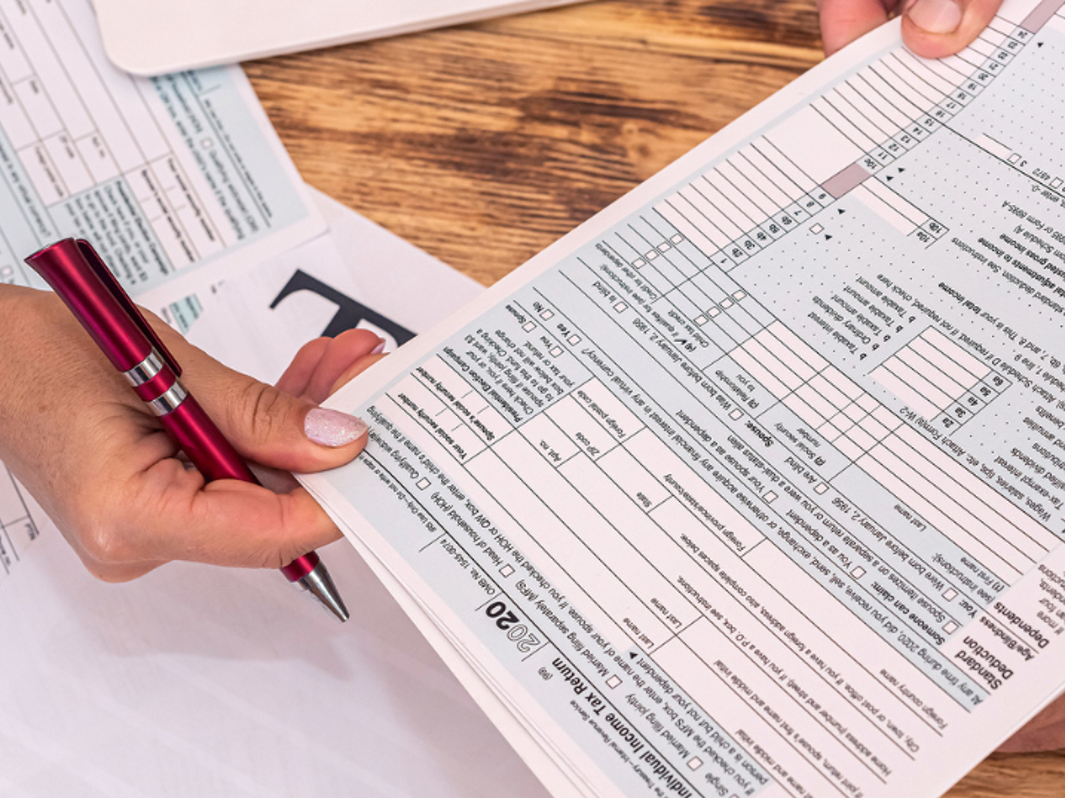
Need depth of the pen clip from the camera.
38.6 cm
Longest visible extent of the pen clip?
4.9 cm
